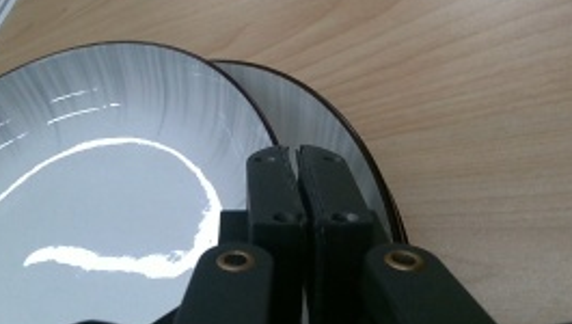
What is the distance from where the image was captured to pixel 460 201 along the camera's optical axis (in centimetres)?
14.0

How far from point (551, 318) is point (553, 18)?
100 mm

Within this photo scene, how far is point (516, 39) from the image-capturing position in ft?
0.533

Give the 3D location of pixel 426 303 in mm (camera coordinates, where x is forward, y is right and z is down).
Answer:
(62, 18, 18)

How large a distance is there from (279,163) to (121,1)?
0.278 m

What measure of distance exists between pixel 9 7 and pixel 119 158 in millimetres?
355

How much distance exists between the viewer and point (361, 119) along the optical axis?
0.567ft

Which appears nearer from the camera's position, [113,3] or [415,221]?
[415,221]

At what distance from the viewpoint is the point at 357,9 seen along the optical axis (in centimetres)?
20.6

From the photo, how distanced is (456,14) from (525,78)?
0.042 meters

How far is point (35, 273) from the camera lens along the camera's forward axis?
168 mm

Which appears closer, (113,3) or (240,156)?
(240,156)

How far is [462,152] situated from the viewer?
14.9cm

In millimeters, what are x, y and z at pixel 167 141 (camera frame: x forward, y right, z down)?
(171, -44, -8)

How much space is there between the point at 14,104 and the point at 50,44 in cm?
18.2

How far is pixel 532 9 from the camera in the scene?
16.7 cm

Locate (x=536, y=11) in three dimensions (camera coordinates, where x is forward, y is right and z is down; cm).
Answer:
(16.5, 8.5, -5.1)

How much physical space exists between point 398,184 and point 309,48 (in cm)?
8.3

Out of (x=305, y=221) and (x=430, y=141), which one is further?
(x=430, y=141)

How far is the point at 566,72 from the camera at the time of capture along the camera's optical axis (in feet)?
0.488

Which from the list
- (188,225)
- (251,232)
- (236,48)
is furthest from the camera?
(236,48)

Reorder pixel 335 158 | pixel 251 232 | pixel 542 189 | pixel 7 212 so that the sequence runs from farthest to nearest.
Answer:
pixel 7 212, pixel 542 189, pixel 335 158, pixel 251 232

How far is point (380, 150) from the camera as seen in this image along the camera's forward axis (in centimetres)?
16.2
